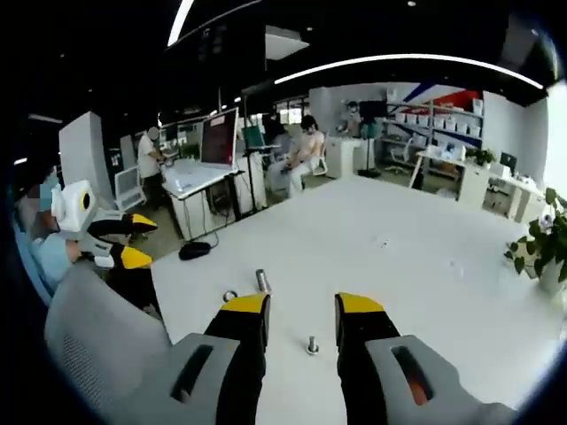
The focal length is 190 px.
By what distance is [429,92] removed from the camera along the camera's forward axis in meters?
3.316

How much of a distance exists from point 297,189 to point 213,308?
2114 millimetres

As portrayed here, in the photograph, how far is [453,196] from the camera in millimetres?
2231

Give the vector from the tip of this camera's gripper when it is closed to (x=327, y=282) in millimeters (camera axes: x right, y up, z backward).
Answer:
(59, -107, -279)

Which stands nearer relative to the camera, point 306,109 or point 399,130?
point 399,130

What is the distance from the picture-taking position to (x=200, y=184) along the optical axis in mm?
604

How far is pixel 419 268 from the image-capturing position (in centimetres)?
39.5

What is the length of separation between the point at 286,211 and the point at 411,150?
4.522 m

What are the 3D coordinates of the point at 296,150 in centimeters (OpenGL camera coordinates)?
(-0.6, 89.9, -262.4)

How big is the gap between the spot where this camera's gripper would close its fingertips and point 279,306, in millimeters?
269

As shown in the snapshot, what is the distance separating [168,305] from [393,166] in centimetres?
483.3

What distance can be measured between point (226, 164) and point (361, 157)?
3.586m

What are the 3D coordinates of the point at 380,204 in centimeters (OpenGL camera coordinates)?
(36.7, 3.4, -76.6)

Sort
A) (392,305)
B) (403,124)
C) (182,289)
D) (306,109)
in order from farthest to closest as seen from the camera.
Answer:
(306,109), (403,124), (182,289), (392,305)

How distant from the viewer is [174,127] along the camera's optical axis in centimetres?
345.8

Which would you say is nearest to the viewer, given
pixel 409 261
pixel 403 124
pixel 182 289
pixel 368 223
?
pixel 182 289

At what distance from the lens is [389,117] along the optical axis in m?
4.368

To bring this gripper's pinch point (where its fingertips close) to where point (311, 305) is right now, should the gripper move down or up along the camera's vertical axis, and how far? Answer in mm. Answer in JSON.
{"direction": "down", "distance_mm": 138}

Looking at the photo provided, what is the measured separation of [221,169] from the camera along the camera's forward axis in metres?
0.739

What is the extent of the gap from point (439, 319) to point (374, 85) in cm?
611.9

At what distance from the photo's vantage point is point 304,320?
12.53 inches

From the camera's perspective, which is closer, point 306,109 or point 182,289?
point 182,289

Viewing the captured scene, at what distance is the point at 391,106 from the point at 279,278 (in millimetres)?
5678

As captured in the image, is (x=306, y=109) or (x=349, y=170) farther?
(x=306, y=109)

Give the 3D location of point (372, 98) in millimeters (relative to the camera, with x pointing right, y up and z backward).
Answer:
(2295, 3433, -4591)

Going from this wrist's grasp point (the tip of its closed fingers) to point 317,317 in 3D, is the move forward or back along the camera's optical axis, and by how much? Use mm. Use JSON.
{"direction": "forward", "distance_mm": 194}

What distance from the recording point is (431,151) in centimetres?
227.1
